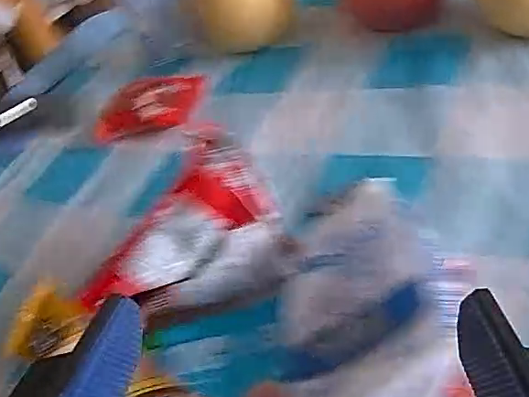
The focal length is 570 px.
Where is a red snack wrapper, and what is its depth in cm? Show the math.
Location: (151, 103)
Opposite edges: (100, 115), (202, 93)
Size in pixels = √((202 - 100)² + (115 - 93)²) = 104 px
Real size ≈ 7.4 cm
Depth = focal length × real size / size in pixels = 570 × 7.4 / 104 = 40.6 cm
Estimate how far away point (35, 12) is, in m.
1.358
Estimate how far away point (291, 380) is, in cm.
16.1
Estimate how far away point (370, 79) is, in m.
0.338
